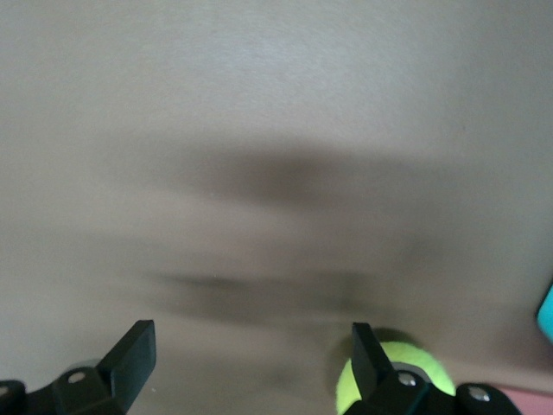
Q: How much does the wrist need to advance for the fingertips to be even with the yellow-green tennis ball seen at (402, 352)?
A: Around 3.7 cm
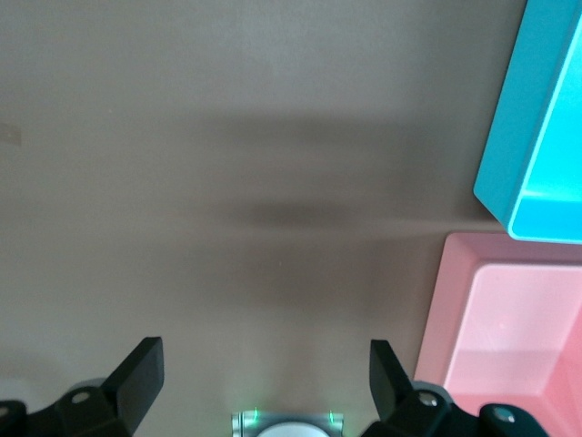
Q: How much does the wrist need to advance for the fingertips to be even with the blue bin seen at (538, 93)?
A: Around 17.4 cm
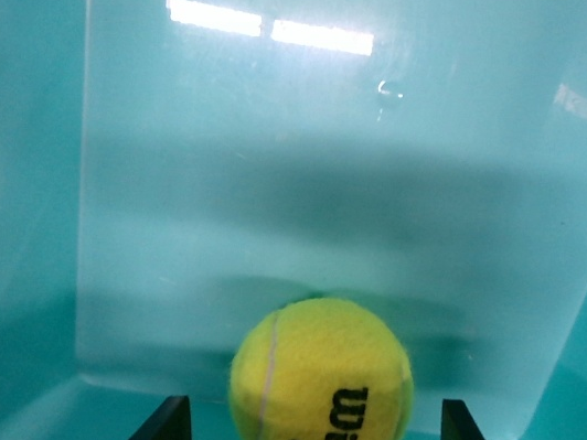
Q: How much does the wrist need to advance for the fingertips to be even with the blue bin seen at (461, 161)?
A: Around 2.0 cm
